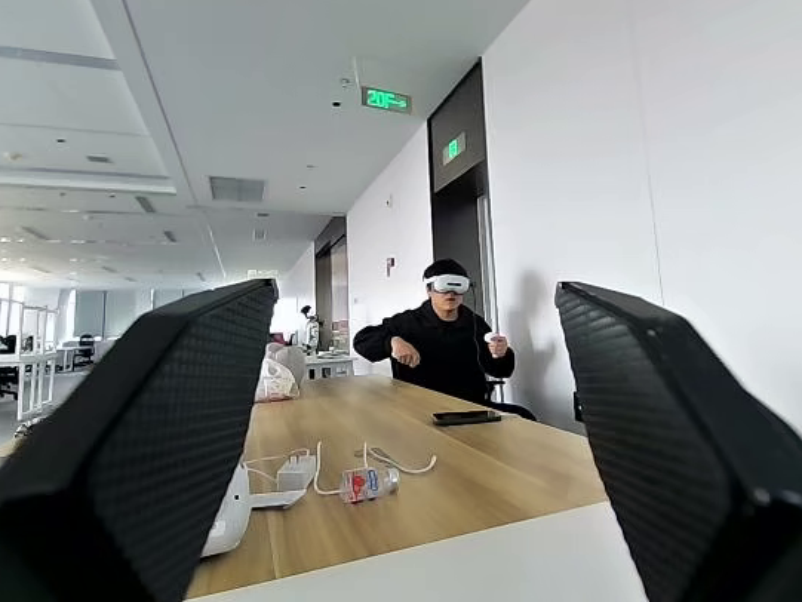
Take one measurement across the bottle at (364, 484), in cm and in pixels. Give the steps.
True span ≈ 7.9 cm
Edge pixels: (341, 484), (398, 484)
Span in pixels = 398 - 341 = 57 px
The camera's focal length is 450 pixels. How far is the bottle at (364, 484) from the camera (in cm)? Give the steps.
Distance = focal length × true span / span in pixels = 450 × 7.9 / 57 = 62.4 cm
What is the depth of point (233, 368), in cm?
8.0
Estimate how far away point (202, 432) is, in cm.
7.0
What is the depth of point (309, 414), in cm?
113.6
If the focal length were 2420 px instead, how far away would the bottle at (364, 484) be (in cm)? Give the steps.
Distance = focal length × true span / span in pixels = 2420 × 7.9 / 57 = 335.4 cm
